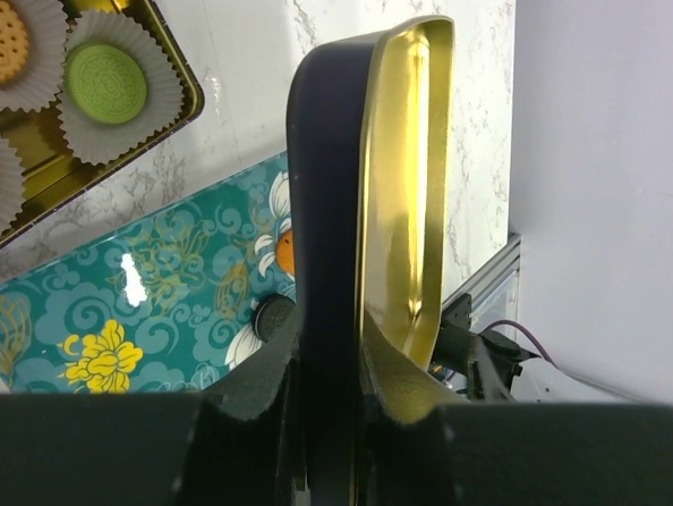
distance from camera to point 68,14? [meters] Roughly 0.230 m from the viewpoint.
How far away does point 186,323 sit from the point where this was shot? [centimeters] About 34.7 cm from the camera.
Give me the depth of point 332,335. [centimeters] 9.8 cm from the camera.
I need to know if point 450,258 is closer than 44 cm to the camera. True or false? false
